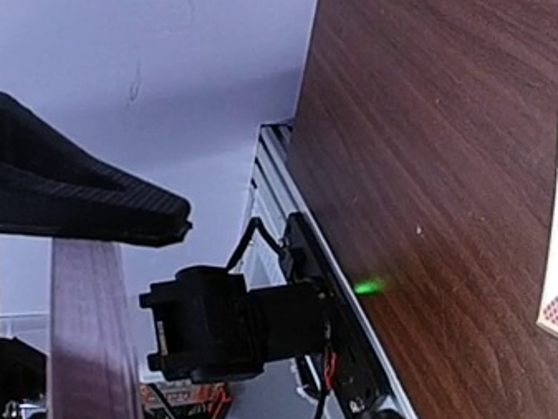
1. How far is the point at 330,272 from me, looking through this camera?
A. 0.113 metres
B. 0.231 metres
C. 0.469 metres
C
2. hey which is further back, the point at 267,33 or the point at 353,7
A. the point at 267,33
B. the point at 353,7
A
3. nearer the camera? the point at 500,217 or the point at 295,257
A. the point at 500,217
B. the point at 295,257
A
4. Say the depth of the point at 161,298.
A. 0.964 metres
B. 0.262 metres
C. 0.624 metres
D. 0.404 metres
D
5. Please determine how far apart the point at 500,217 and the point at 267,33 are.
A. 0.320 metres
B. 0.158 metres
A
